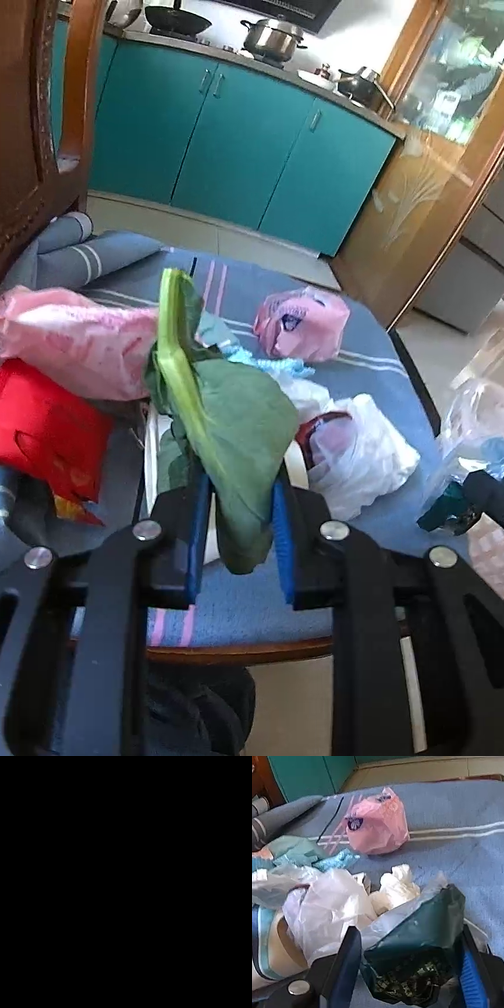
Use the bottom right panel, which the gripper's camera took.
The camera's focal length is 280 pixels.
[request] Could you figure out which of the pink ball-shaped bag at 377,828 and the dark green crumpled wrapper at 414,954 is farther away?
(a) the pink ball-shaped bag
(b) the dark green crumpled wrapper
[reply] a
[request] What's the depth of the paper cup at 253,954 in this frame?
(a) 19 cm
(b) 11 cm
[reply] a
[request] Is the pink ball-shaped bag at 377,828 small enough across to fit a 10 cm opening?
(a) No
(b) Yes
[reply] b
